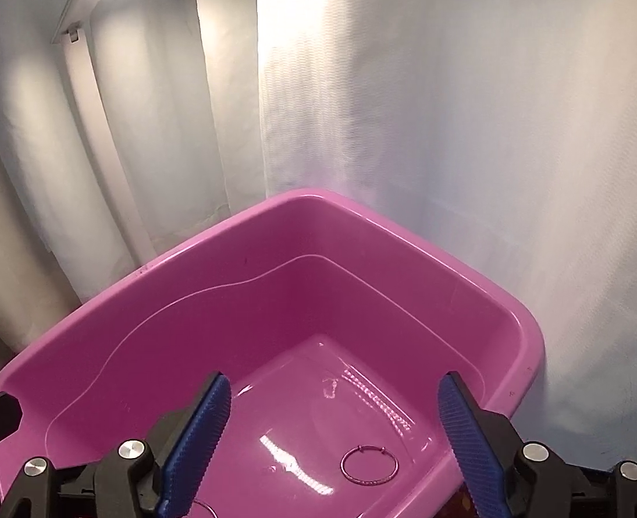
Find the distance between the surface at <583, 439> and the camera. -> Its depth is about 0.153 meters.
For this image, determine the depth of the surface at <364, 309>. -> About 0.330 meters from the camera.
distance camera the surface at <241, 341> -> Approximately 0.352 meters.
